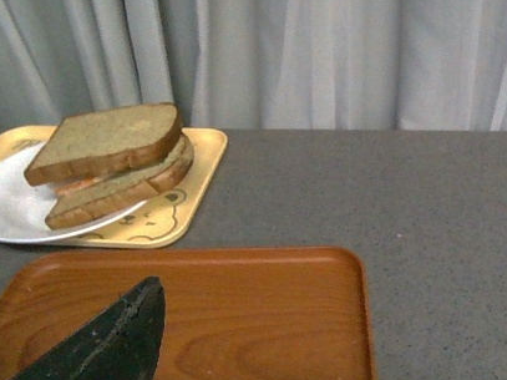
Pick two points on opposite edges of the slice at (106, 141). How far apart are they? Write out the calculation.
Actual size: about 14.5 cm
Endpoints: (37, 154), (181, 129)
Size in pixels = sqrt((181 - 37)^2 + (154 - 129)^2) = 146 px
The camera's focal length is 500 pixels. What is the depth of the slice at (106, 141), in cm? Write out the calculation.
Distance = focal length * actual size / size in pixels = 500 * 14.5 / 146 = 49.7 cm
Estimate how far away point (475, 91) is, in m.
0.623
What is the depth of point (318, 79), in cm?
63.0
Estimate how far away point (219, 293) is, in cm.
42.6
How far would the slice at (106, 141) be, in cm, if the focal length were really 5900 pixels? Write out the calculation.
Distance = focal length * actual size / size in pixels = 5900 * 14.5 / 146 = 586.0 cm
